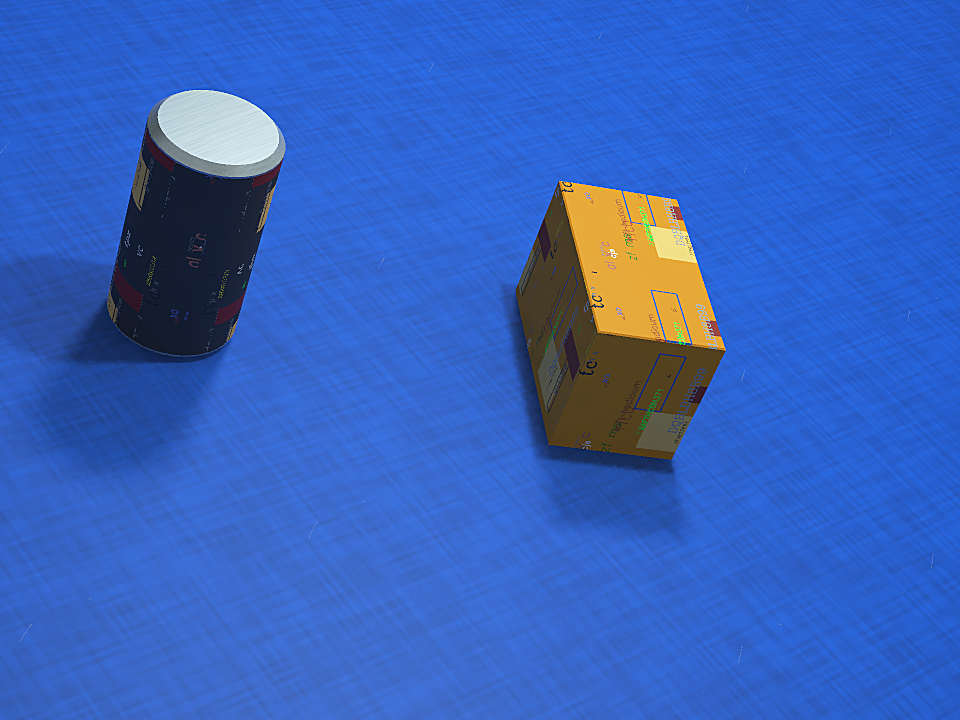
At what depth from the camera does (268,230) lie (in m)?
1.080

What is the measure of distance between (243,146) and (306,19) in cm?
35.1

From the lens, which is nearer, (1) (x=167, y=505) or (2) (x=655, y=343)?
(1) (x=167, y=505)

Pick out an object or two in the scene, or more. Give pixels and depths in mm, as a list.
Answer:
- can [194, 222]: 922 mm

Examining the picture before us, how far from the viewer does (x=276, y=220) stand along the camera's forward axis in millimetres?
1088

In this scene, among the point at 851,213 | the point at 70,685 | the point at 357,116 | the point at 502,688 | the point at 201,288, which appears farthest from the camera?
the point at 851,213

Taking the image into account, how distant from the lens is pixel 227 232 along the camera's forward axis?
3.052ft

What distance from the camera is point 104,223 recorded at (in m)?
1.043

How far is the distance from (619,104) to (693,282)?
29.6 cm

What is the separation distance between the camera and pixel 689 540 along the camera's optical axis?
992 millimetres

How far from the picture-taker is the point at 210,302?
95.9cm

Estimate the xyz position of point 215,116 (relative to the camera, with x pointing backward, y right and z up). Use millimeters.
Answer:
(-932, -125, 115)

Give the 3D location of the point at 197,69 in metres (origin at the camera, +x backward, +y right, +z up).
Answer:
(-1.175, -0.169, 0.174)

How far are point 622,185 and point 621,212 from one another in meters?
0.171

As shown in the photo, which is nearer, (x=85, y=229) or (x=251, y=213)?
(x=251, y=213)

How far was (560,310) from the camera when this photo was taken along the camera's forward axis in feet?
3.358

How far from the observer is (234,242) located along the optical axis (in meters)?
0.938

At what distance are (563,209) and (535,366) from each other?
3.35 inches
